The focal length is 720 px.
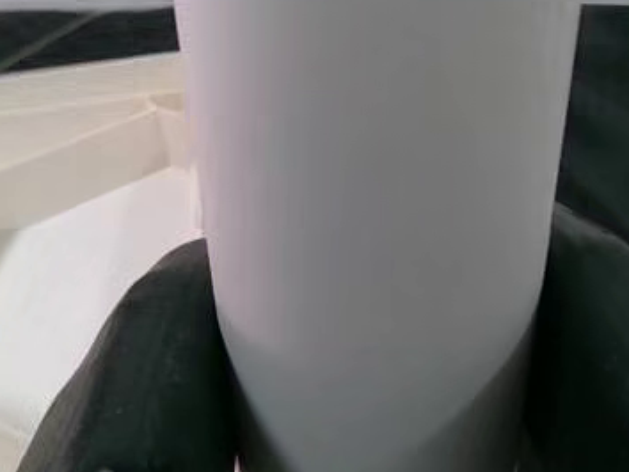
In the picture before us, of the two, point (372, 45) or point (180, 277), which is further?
point (180, 277)

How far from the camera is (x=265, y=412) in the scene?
7.2cm

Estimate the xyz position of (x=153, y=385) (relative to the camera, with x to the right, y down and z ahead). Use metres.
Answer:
(-0.014, 0.013, 0.063)

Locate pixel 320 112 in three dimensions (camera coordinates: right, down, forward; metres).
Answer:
(0.001, -0.010, 0.057)

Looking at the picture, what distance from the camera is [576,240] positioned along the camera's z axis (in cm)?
7.4

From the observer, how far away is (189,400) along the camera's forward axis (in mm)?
64

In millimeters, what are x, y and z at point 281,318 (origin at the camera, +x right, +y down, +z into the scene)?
(-3, 7, 65)

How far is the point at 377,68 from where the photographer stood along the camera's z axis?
2.17 inches

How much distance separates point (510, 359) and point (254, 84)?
1.41 inches

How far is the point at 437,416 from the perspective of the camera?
0.224 ft

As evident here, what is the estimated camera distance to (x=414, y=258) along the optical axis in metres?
0.060

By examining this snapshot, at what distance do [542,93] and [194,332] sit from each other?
0.038m

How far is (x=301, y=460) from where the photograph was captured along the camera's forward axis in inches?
2.85

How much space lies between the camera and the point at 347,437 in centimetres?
6.9

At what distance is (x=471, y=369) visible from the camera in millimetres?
67

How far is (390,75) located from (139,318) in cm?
3.4

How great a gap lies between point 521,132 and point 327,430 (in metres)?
0.033

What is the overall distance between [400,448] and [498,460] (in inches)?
0.52
